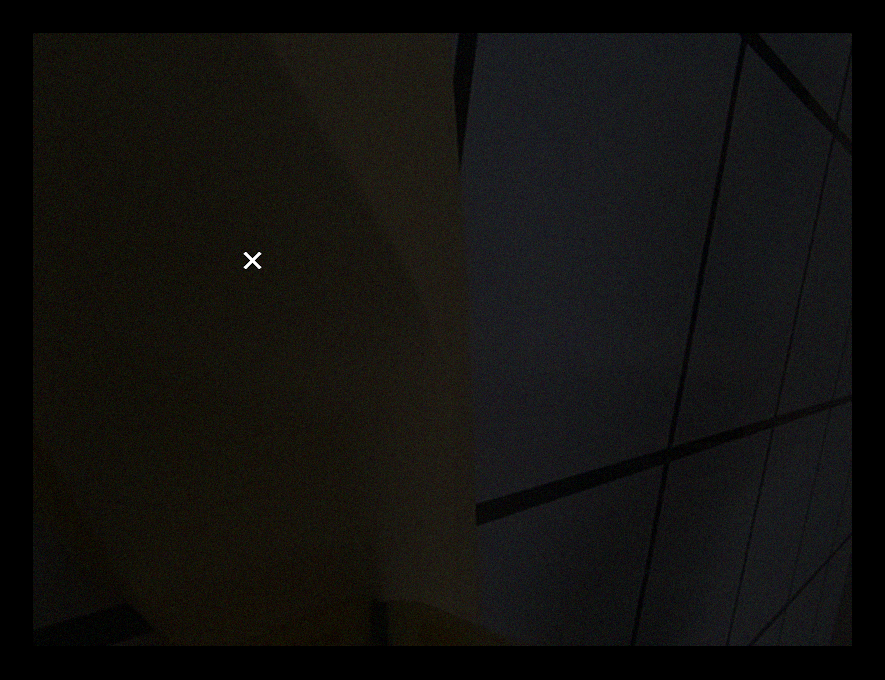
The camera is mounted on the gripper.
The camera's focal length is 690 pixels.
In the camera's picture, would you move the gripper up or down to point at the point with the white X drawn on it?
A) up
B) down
A) up
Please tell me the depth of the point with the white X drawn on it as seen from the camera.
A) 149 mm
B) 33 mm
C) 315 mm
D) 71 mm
D) 71 mm
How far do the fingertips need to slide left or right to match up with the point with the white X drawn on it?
13 mm to the left
